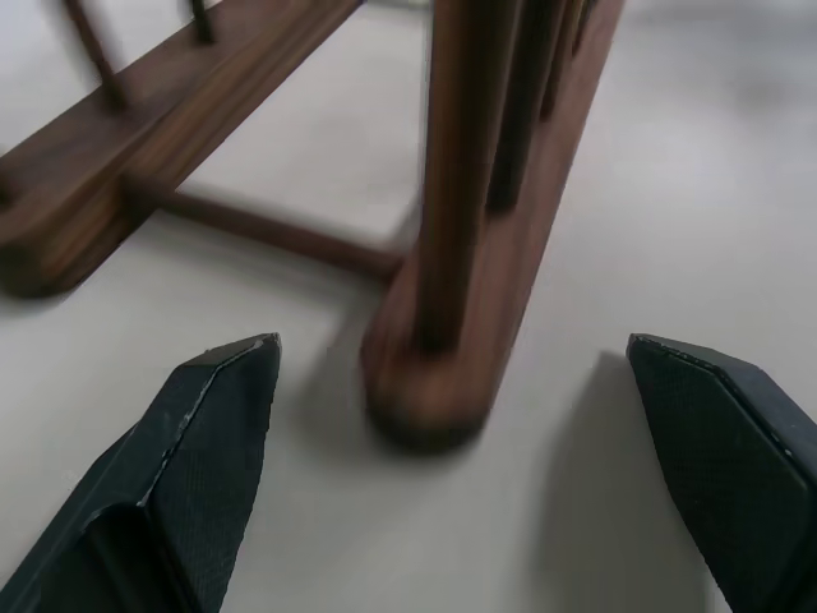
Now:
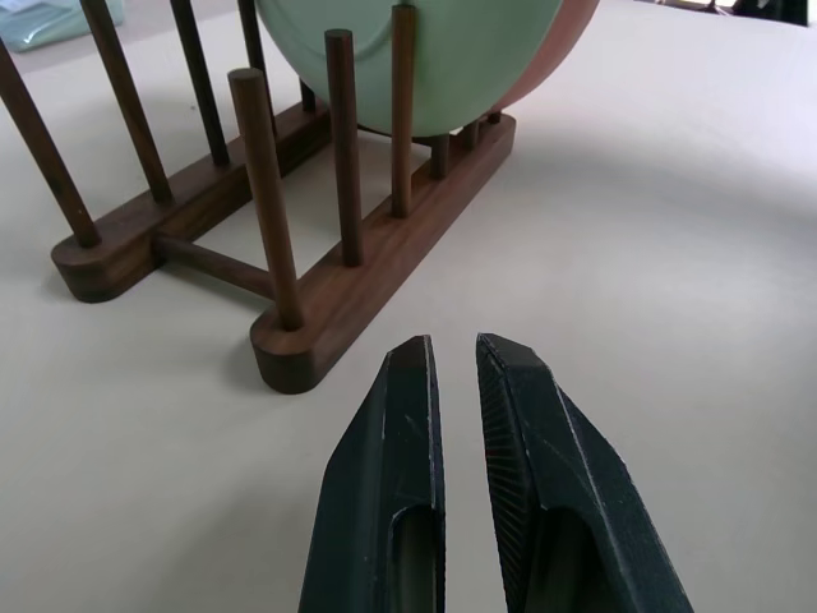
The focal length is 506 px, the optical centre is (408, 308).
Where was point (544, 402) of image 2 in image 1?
on the gripper
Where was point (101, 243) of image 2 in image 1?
[24, 199]
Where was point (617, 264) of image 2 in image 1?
out of view
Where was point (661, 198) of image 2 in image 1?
out of view
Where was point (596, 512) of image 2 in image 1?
on the gripper
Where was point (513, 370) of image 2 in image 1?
on the gripper
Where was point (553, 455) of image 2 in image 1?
on the gripper
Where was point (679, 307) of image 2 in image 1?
out of view
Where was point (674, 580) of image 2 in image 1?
on the gripper
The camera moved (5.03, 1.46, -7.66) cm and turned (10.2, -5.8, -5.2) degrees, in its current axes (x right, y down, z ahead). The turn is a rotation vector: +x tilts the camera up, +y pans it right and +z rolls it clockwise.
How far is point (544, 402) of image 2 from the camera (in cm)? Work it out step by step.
Match in image 1: it moves with the camera, so can't triangulate
Depth: about 7.2 cm
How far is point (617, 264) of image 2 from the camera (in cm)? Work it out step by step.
Match in image 1: out of view, so can't triangulate
Depth: about 21.2 cm
